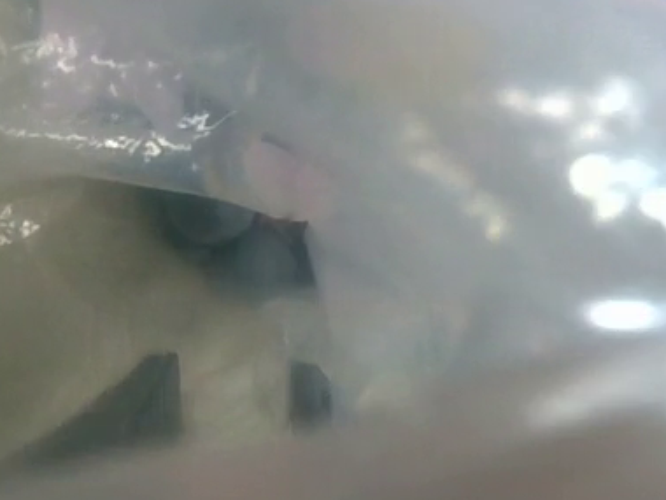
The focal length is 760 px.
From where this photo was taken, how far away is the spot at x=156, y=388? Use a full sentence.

The distance from the camera to the spot at x=156, y=388 is 12.4 cm.

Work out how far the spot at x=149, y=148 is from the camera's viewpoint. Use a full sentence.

The distance between the lens and the spot at x=149, y=148 is 15.5 cm.

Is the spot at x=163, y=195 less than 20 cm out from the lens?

Yes

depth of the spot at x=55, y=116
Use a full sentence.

The spot at x=55, y=116 is at a depth of 13.8 cm.

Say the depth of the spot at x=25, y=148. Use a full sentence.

From where the picture was taken, the spot at x=25, y=148 is about 13.3 cm away.

